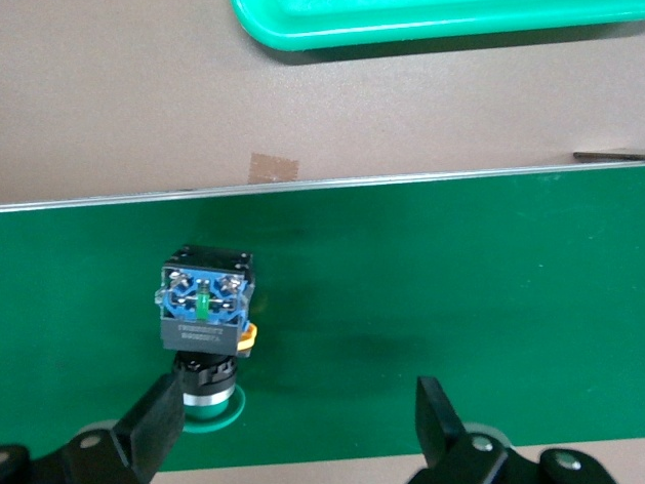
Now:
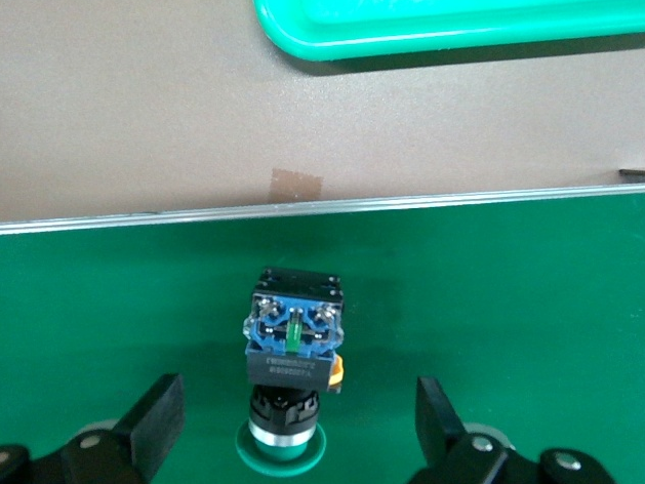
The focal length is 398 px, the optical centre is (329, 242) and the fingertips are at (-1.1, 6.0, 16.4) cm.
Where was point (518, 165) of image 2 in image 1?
[480, 149]
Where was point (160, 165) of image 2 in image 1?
[144, 151]
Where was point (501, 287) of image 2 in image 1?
[460, 260]
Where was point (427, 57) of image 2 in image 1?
[393, 48]
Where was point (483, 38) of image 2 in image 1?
[443, 29]
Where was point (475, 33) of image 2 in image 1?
[435, 25]
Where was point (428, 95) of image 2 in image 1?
[395, 83]
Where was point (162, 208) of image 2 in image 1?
[145, 190]
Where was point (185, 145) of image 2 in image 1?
[167, 131]
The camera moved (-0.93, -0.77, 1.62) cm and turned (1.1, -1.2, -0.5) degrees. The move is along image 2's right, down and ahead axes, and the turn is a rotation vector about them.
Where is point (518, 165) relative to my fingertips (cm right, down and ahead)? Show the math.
In image 1: (480, 149)
Lens distortion: small
Without the rotation = (480, 149) rotated by (-1.1, 1.2, 0.5) degrees = (490, 158)
Parallax in x = 490 − 518 = -28 px
Pixels from centre = 490 − 329 = 161 px
Depth = (focal length × move right − pixels from centre × move ahead) ÷ parallax = (398 × (-0.93) − 161 × 1.62) ÷ (-28) = (-370.14 − 260.82) ÷ (-28) = -630.96 ÷ (-28) = 22.5 cm
Right of the camera = (x − centre x) × depth ÷ focal length = (518 − 329) × 22.5 ÷ 398 = 10.7 cm
Down from the camera = (y − centre y) × depth ÷ focal length = (165 − 242) × 22.5 ÷ 398 = -4.4 cm
From the fingertips = (right, down, depth) − fingertips = (10.7, -4.4, 22.5) − (-1.1, 6.0, 16.4) = (11.8, -10.4, 6.1) cm
Is that point where the fingertips would close? no
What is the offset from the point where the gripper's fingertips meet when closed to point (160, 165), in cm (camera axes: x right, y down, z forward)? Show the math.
In image 1: (144, 151)
Lens distortion: small
Without the rotation = (144, 151) rotated by (-1.1, 1.2, 0.5) degrees = (156, 158)
Parallax in y = 158 − 165 = -7 px, too small to triangulate
Depth ≈ 22.8 cm
Right of the camera = (x − centre x) × depth ÷ focal length = (160 − 329) × 22.8 ÷ 398 = -9.7 cm
Down from the camera = (y − centre y) × depth ÷ focal length = (165 − 242) × 22.8 ÷ 398 = -4.4 cm
From the fingertips = (right, down, depth) − fingertips = (-9.7, -4.4, 22.8) − (-1.1, 6.0, 16.4) = (-8.6, -10.4, 6.4) cm
Is that point where the fingertips would close? no
